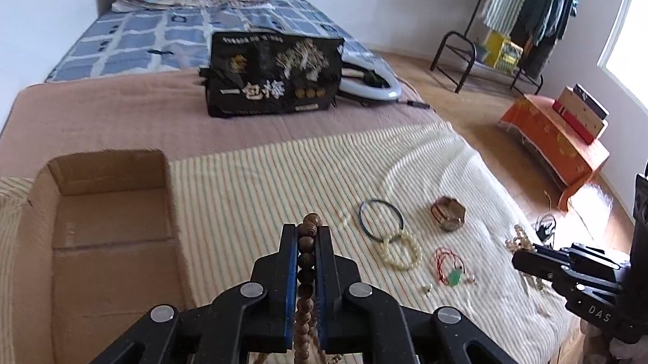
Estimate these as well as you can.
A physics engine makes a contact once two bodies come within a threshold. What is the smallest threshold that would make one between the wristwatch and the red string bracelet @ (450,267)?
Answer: 35 mm
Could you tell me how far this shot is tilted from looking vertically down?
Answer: 46°
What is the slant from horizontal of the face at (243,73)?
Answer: 74°
